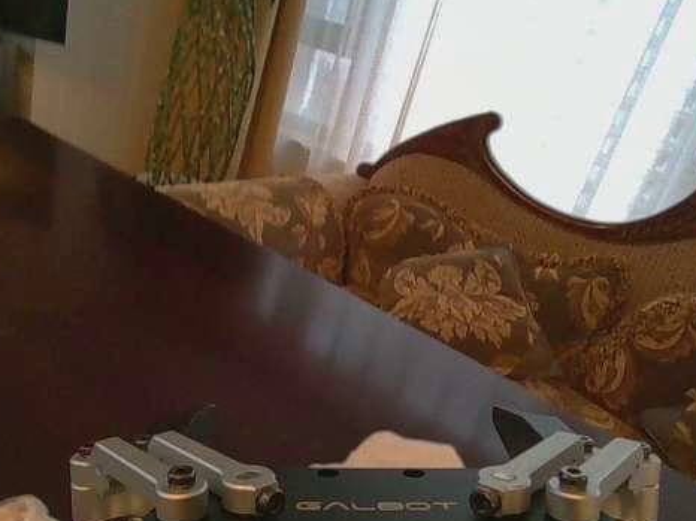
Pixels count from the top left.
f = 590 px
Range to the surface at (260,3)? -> Around 2008 millimeters.
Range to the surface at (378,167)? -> Around 1793 millimeters.
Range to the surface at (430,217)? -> Around 1499 millimeters.
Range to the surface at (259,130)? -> Around 2695 millimeters.
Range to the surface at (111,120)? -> Around 2667 millimeters.
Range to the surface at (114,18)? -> Around 2473 millimeters.
